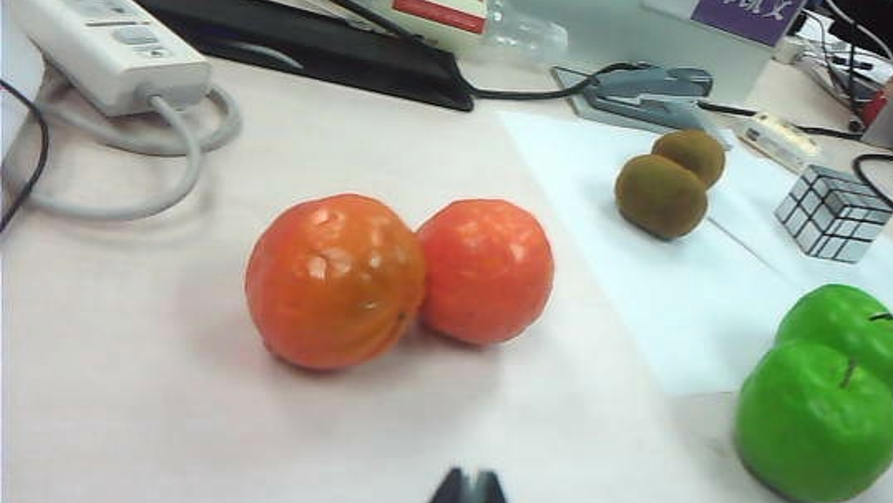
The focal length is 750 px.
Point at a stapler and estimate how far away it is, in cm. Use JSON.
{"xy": [651, 97], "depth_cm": 73.1}
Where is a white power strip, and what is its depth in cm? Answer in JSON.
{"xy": [120, 55], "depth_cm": 40.7}
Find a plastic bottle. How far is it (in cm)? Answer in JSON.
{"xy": [462, 17], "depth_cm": 65.1}
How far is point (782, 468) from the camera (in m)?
0.378
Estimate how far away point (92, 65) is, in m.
0.407
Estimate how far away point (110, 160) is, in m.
0.404
